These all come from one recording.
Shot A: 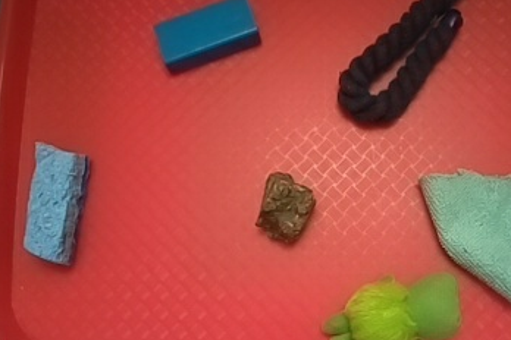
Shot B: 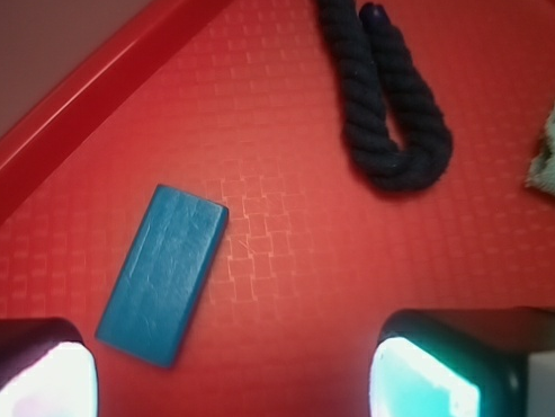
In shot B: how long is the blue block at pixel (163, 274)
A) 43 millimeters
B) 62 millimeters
B
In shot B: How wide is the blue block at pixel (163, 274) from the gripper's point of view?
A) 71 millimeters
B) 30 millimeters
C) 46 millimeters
B
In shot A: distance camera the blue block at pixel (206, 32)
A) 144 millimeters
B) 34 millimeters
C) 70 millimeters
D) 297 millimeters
D
